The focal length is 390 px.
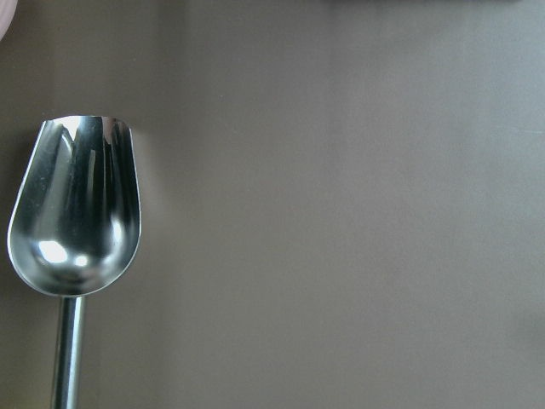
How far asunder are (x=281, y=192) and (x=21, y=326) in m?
0.249

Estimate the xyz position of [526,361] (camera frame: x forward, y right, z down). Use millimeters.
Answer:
(372, 241, 151)

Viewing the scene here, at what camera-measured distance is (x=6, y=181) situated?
1.076ft

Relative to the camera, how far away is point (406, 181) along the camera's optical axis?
1.175 feet

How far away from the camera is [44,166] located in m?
0.313

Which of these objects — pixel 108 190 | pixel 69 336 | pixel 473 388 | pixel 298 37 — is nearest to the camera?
pixel 69 336

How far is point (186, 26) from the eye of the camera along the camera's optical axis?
33.8 cm

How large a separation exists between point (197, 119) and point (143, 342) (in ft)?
0.651

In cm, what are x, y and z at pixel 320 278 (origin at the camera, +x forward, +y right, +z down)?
(35.4, 4.2, 6.7)

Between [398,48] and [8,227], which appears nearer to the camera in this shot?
[8,227]

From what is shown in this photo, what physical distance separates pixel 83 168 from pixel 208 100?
0.385 ft

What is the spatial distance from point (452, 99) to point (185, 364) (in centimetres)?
33.8

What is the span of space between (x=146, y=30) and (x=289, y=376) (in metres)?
0.327

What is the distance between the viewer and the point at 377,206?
356 millimetres

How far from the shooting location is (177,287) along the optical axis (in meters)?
0.343

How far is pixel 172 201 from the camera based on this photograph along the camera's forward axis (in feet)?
1.119

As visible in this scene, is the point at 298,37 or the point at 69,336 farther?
the point at 298,37

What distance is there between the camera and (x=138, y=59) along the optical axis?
13.21 inches

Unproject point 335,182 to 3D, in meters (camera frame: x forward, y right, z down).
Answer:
(0.353, 0.056, -0.018)

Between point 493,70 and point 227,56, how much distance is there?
243 mm

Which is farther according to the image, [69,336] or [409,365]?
[409,365]

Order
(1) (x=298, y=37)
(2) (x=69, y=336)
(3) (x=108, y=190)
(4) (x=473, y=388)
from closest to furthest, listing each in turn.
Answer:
1. (2) (x=69, y=336)
2. (3) (x=108, y=190)
3. (1) (x=298, y=37)
4. (4) (x=473, y=388)

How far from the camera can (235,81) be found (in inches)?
13.50
